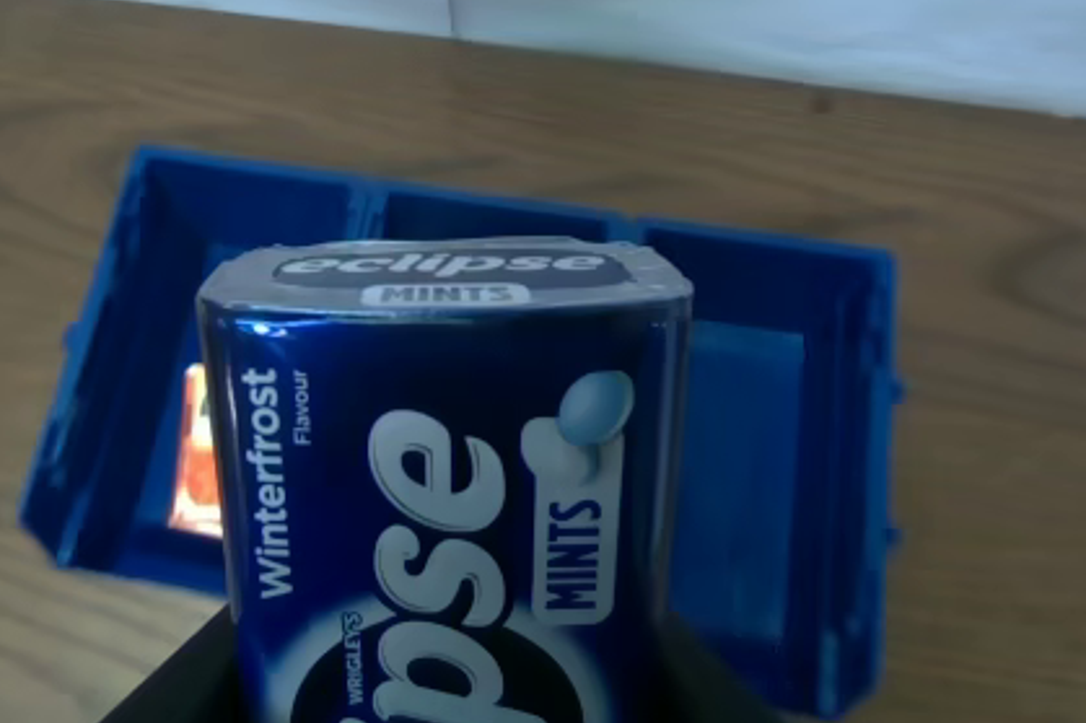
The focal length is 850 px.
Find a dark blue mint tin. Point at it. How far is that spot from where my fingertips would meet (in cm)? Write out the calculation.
Where the fingertips would meet: pixel (469, 600), depth ≈ 9.9 cm
Dark blue mint tin: pixel (449, 488), depth ≈ 6.7 cm
Forward = object depth - fingertip depth = 6.7 - 9.9 = -3.2 cm
Right of the fingertips ≈ -0.2 cm
Down from the fingertips ≈ -1.9 cm
Straight-line distance = √(forward² + right² + down²) = √((-3.2)² + (-0.2)² + (-1.9)²) = 3.7 cm
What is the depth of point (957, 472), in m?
0.369
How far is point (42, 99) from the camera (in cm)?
45.0
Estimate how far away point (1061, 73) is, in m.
0.382
